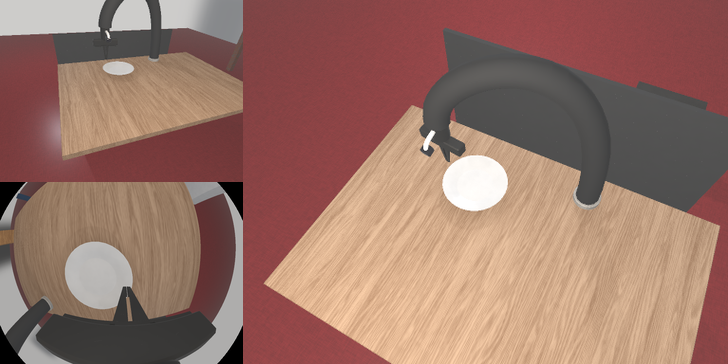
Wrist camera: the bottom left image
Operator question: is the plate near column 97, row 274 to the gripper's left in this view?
yes
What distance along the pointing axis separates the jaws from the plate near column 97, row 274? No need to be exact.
9 centimeters
